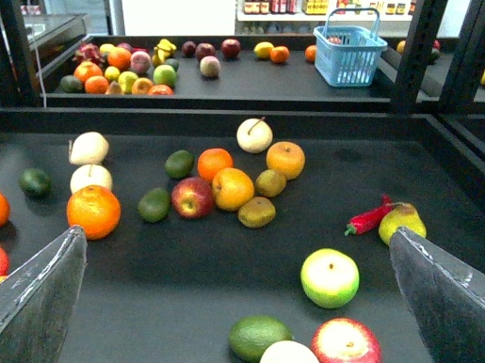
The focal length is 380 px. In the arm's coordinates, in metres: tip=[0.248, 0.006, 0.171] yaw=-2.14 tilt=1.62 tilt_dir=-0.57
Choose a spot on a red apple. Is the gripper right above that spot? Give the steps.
Red apple: pixel (346, 351)
Where the gripper would land: below the picture
Error right in the picture ≈ 0.148 m
Error up in the picture ≈ 0.206 m
Picture right, in the arm's axes = (cos(yaw), sin(yaw)) = (cos(-2.14), sin(-2.14)) = (-0.539, -0.842)
Picture up, in the arm's axes = (-sin(yaw), cos(yaw)) = (0.842, -0.539)
Move = error right × picture right + error up × picture up = 0.148 × (-0.539, -0.842) + 0.206 × (0.842, -0.539) = (0.094, -0.236) m
Goal = tip + move = (0.248, 0.006) + (0.094, -0.236) = (0.342, -0.230) m
Length of the move = √(0.094² + (-0.236)²) = 0.254 m
Lined up (within 0.02 m)? 0.254 ≥ 0.02, so no
